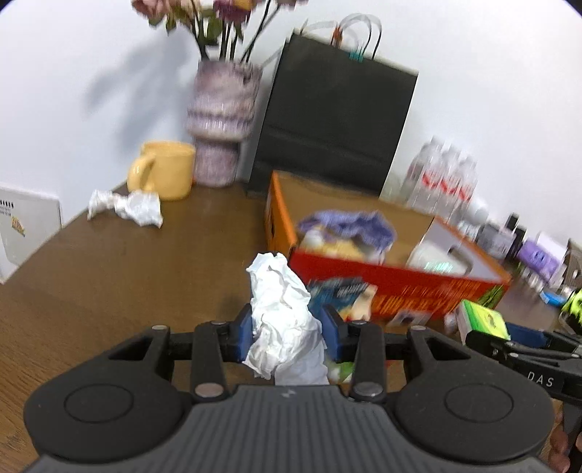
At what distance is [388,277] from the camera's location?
0.785ft

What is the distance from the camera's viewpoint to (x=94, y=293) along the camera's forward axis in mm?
199

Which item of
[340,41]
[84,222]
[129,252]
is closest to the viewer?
[129,252]

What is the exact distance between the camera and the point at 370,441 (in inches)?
1.63

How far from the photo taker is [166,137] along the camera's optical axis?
546 millimetres

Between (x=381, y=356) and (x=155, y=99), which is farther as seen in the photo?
(x=155, y=99)

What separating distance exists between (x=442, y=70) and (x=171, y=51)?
2.114ft

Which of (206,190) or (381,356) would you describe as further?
(206,190)

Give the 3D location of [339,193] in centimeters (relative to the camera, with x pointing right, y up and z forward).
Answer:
(8.2, 8.4, 43.5)

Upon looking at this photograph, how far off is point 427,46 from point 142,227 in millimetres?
708

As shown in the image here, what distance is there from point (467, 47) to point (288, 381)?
0.81 meters

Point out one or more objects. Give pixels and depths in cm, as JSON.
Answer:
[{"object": "crumpled white tissue", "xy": [284, 313], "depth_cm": 13.9}, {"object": "yellow mug", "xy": [167, 169], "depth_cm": 37.8}]

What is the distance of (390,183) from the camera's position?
0.61 meters

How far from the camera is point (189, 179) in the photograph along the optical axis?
427 mm

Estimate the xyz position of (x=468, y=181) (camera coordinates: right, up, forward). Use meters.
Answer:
(0.464, 0.164, 0.583)

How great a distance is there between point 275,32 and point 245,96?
7.71 inches

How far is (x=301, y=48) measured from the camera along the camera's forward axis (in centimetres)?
39.4

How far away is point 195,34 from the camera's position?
1.114 feet
